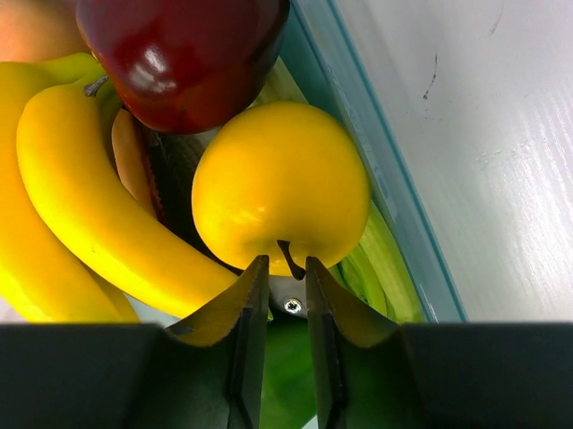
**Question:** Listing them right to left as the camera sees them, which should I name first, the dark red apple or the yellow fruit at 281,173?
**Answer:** the yellow fruit

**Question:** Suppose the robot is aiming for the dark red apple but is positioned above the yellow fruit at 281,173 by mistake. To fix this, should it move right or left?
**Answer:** left

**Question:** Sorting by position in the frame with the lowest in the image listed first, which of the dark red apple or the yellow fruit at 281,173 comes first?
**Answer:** the yellow fruit

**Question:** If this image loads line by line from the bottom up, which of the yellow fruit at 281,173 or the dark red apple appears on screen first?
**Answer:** the yellow fruit

